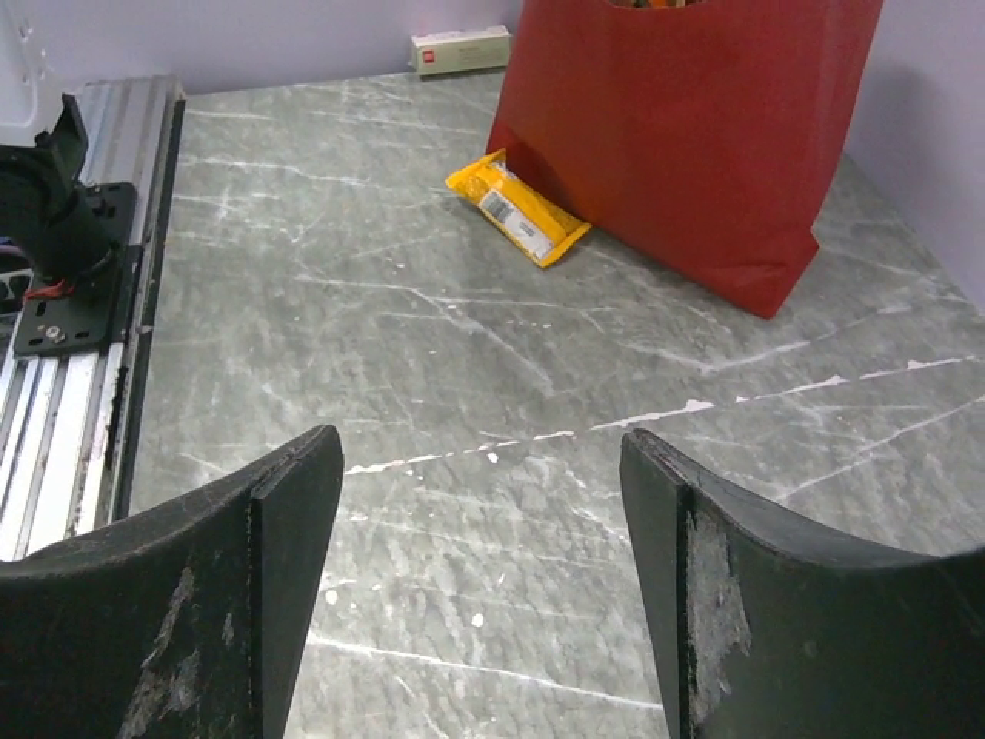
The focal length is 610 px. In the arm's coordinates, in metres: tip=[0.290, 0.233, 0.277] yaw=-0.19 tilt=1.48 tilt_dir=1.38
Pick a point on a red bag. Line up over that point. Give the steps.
Red bag: at (682, 127)
Where the gripper would land: (489, 637)
Gap right in the picture ≈ 0.123 m
Gap up in the picture ≈ 0.286 m
Picture right, in the arm's axes = (cos(yaw), sin(yaw)) = (cos(-0.19), sin(-0.19)) = (0.982, -0.189)
Picture up, in the arm's axes = (-sin(yaw), cos(yaw)) = (0.189, 0.982)
Move = gap right * picture right + gap up * picture up = 0.123 * (0.982, -0.189) + 0.286 * (0.189, 0.982) = (0.175, 0.258) m
Goal = tip + move = (0.290, 0.233) + (0.175, 0.258) = (0.465, 0.491) m
Distance to move = sqrt(0.175^2 + 0.258^2) = 0.312 m
Lined up before the move (within 0.02 m)? 0.312 >= 0.02, so no
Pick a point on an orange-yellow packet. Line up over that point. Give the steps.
Orange-yellow packet: at (531, 222)
Where the gripper would land: (489, 637)
Gap right in the picture ≈ 0.033 m
Gap up in the picture ≈ 0.344 m
Picture right, in the arm's axes = (cos(yaw), sin(yaw)) = (cos(-0.19), sin(-0.19)) = (0.982, -0.189)
Picture up, in the arm's axes = (-sin(yaw), cos(yaw)) = (0.189, 0.982)
Move = gap right * picture right + gap up * picture up = 0.033 * (0.982, -0.189) + 0.344 * (0.189, 0.982) = (0.097, 0.332) m
Goal = tip + move = (0.290, 0.233) + (0.097, 0.332) = (0.387, 0.565) m
Distance to move = sqrt(0.097^2 + 0.332^2) = 0.346 m
Lined up before the move (within 0.02 m)? 0.346 >= 0.02, so no
